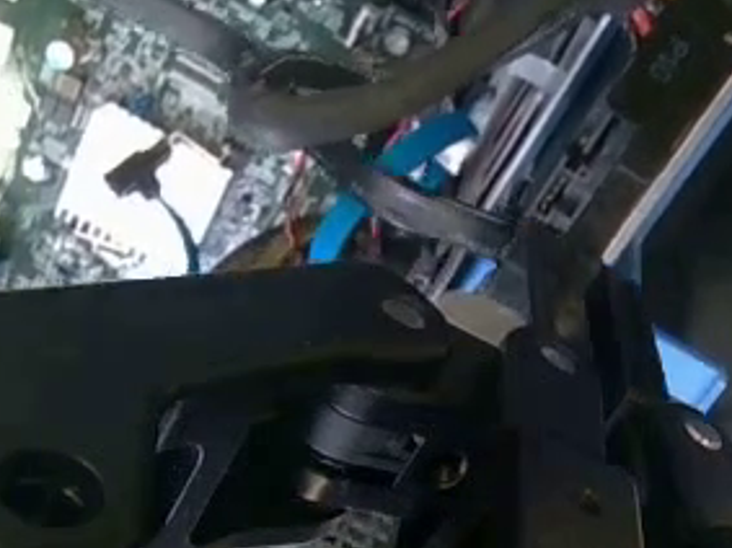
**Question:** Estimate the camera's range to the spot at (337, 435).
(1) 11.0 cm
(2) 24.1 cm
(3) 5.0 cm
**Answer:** 1

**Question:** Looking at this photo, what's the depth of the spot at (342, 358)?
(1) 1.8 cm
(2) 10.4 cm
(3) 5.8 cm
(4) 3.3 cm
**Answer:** 2

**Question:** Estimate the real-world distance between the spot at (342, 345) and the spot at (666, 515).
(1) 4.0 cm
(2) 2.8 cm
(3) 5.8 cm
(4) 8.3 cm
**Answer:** 1

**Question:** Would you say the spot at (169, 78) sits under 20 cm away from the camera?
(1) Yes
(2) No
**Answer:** 2

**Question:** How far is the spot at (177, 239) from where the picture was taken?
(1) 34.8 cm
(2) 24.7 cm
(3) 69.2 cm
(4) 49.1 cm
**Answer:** 1

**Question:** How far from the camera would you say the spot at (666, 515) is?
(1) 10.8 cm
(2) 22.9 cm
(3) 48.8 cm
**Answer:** 1

